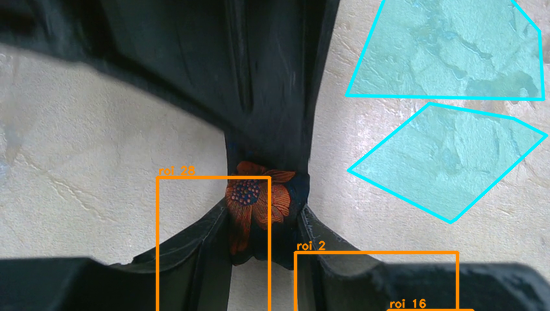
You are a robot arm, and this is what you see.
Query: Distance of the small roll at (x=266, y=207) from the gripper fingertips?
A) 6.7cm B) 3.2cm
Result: B
